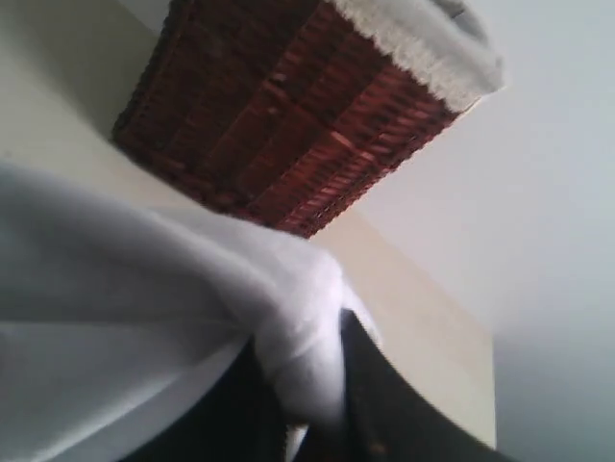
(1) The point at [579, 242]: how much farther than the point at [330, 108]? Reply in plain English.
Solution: Roughly 23.3 cm.
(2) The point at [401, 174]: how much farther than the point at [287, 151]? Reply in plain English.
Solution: Roughly 23.9 cm.
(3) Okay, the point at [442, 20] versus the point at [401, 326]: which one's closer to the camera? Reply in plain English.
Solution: The point at [442, 20] is nearer the lens.
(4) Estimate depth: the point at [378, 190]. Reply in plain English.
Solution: Roughly 80.4 cm.
